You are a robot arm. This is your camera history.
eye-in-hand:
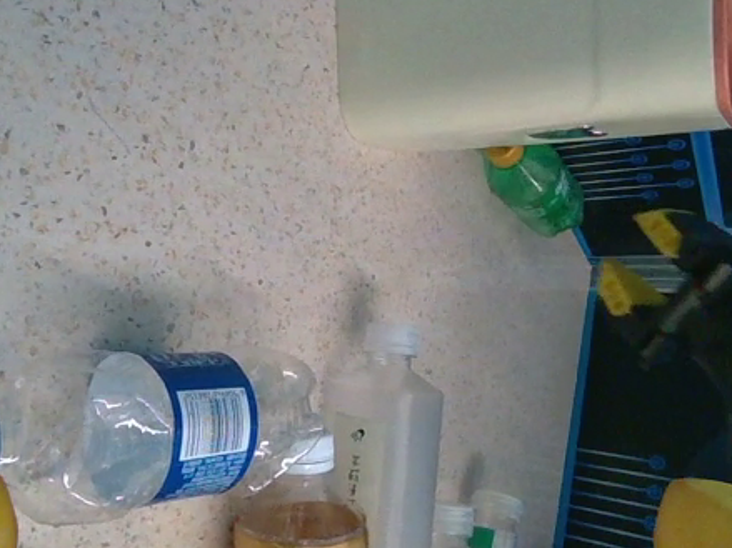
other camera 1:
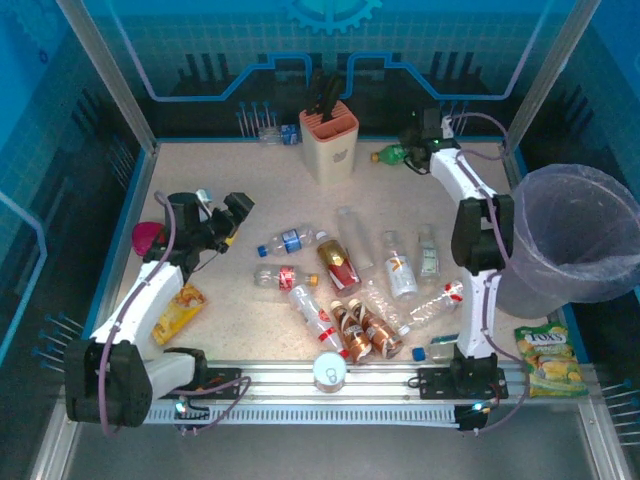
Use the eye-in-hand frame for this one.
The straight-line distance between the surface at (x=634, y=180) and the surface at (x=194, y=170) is 61.1 cm.
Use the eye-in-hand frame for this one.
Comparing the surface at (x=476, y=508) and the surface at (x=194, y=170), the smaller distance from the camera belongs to the surface at (x=194, y=170).
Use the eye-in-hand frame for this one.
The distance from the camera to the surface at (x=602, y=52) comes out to 30.7 cm.
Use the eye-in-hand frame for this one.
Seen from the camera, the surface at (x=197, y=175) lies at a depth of 29.7 cm.
